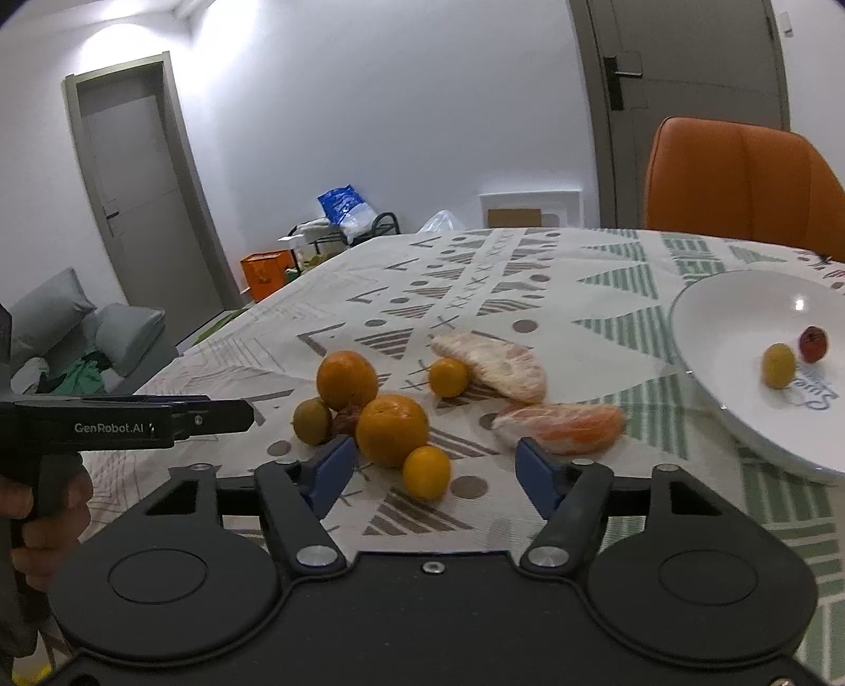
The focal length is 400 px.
[INFO] required jaw opening for the yellow fruit near (426, 473): 2.2 centimeters.
[INFO] required jaw opening for the small orange fruit near (391, 427): 3.9 centimeters.
[INFO] distance camera to the small orange fruit near (391, 427): 19.0 centimeters.
